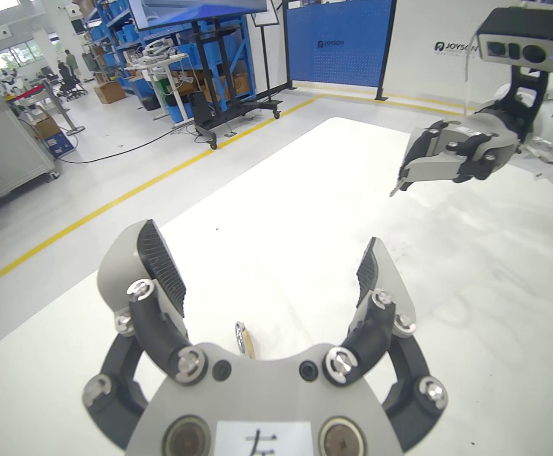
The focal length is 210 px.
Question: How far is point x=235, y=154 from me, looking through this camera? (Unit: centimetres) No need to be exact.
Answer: 200 centimetres

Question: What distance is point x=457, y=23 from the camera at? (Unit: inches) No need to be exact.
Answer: 65 inches

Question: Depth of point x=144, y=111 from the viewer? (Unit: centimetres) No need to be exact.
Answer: 340 centimetres

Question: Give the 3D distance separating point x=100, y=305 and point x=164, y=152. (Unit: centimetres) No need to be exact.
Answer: 231 centimetres

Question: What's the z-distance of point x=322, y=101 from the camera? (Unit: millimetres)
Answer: 2784 millimetres

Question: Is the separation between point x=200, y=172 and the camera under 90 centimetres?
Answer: no

